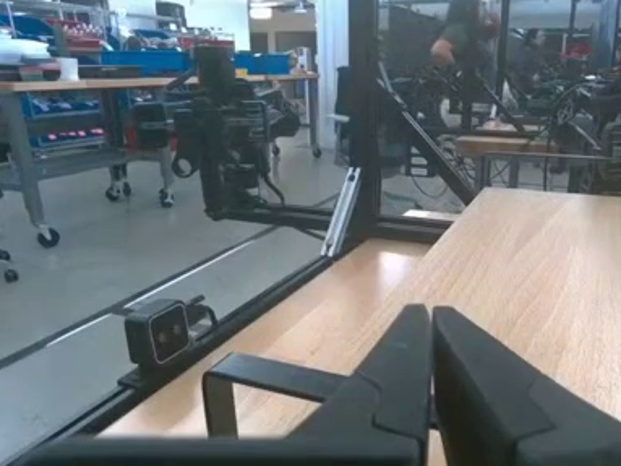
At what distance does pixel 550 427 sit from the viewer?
0.189 feet

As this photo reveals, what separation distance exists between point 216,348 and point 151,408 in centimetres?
10.4

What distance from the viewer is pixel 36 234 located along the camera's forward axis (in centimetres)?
361.3

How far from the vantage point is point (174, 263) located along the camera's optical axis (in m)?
2.996

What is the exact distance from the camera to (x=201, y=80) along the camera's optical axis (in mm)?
1019

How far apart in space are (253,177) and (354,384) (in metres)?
0.874

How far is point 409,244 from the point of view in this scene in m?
0.797

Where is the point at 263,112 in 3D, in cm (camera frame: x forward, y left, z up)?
(98.7, 8.1, 21.8)

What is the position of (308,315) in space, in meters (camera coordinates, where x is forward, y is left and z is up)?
(0.574, 0.000, -0.090)

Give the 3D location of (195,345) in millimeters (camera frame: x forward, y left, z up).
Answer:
(500, 104, -104)

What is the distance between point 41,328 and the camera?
7.675 feet

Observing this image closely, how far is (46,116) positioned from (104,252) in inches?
47.14

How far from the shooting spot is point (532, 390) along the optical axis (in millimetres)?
67

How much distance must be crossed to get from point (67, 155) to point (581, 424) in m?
4.149

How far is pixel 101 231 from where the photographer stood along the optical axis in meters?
3.656

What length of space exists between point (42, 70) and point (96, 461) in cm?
371.9

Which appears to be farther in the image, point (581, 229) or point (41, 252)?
point (41, 252)

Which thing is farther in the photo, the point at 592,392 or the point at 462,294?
the point at 462,294

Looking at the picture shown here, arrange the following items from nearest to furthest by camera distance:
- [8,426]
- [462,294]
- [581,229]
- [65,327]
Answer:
1. [462,294]
2. [581,229]
3. [8,426]
4. [65,327]

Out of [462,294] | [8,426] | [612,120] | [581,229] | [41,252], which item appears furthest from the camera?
[41,252]

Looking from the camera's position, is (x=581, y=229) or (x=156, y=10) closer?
(x=581, y=229)

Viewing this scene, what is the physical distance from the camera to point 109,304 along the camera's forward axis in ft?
8.285

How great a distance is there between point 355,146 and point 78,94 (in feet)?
11.862
